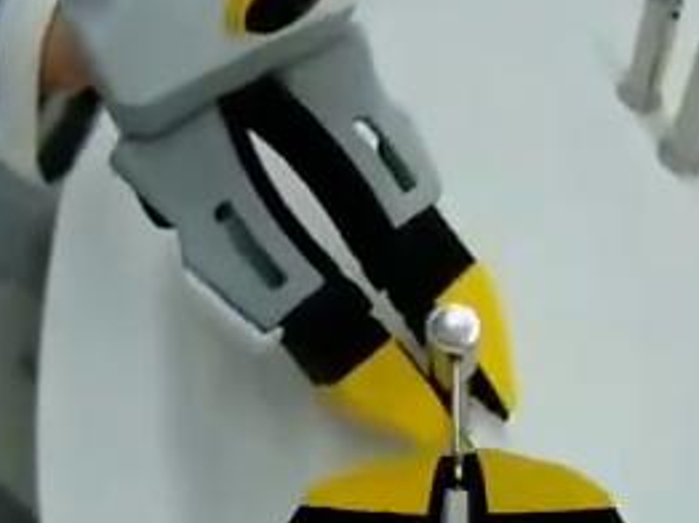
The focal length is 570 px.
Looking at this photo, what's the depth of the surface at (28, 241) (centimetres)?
About 25.7 cm.

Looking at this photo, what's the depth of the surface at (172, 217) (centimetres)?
About 13.9 cm.

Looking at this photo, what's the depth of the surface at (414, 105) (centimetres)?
About 28.1 cm.

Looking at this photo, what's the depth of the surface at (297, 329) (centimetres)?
About 14.4 cm.

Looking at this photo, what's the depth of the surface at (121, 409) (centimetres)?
About 20.3 cm.

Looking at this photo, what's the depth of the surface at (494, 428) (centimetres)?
About 18.0 cm.

